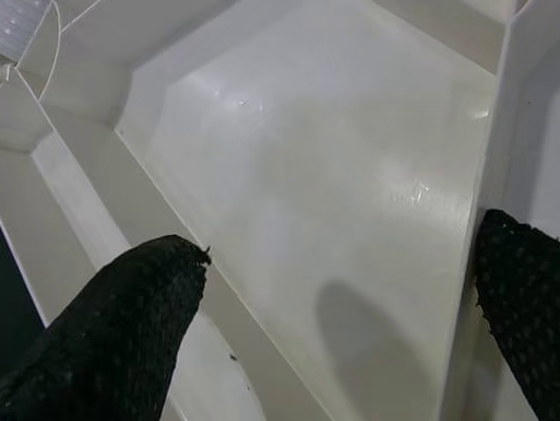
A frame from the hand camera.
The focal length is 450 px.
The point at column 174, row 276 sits 86 millimeters from the camera.
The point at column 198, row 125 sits 190 millimeters from the camera.
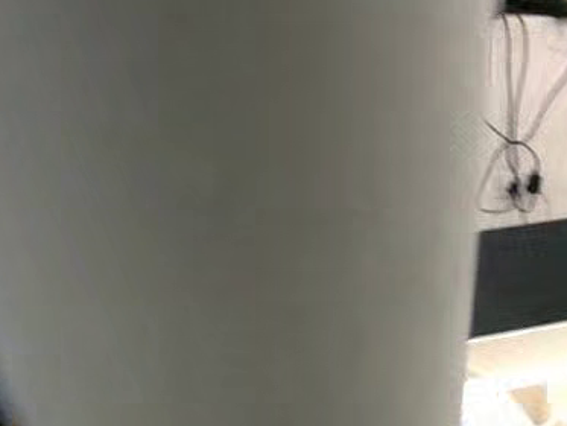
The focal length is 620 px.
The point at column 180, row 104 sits 36 millimeters from the camera.
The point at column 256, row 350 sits 43 millimeters from the camera.
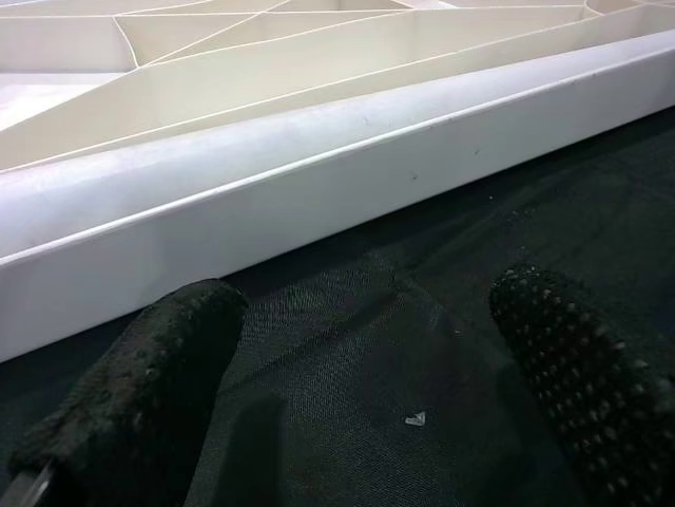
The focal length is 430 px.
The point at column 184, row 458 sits 68 millimeters from the camera.
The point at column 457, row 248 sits 162 millimeters from the camera.
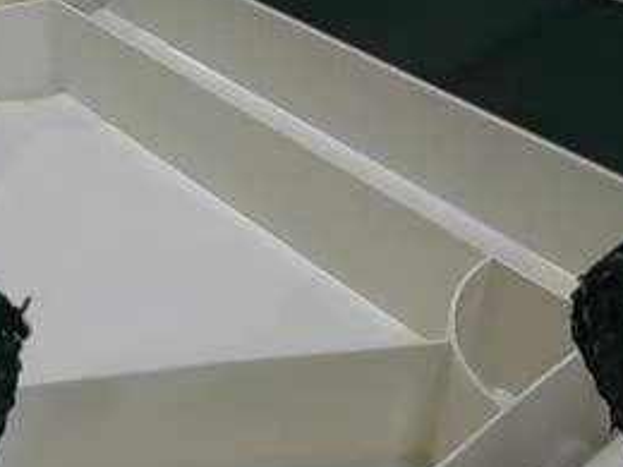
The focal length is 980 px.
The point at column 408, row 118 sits 292 millimeters from the camera.
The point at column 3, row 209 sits 275 millimeters from the camera.
